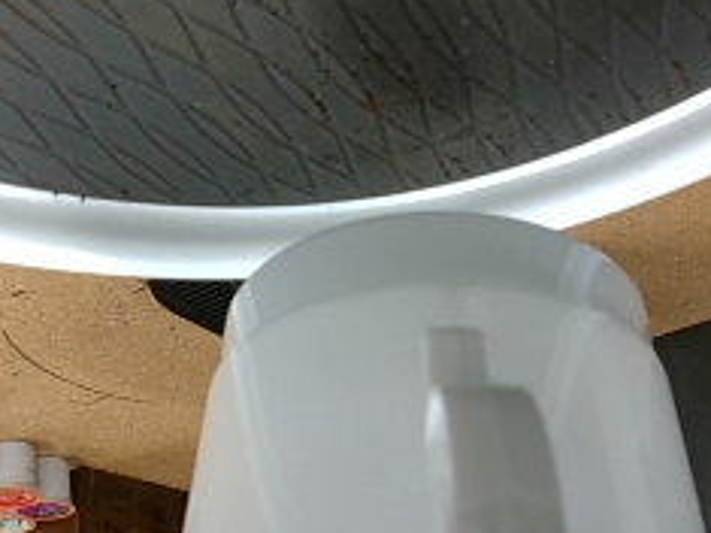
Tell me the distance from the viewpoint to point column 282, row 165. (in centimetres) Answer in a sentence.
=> Measured from the camera, point column 282, row 165 is 20 cm away.
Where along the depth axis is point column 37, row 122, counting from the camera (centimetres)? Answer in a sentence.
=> The scene depth at point column 37, row 122 is 19 cm.
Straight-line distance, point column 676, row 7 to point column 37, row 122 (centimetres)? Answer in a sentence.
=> The 3D distance between point column 676, row 7 and point column 37, row 122 comes to 12 cm.
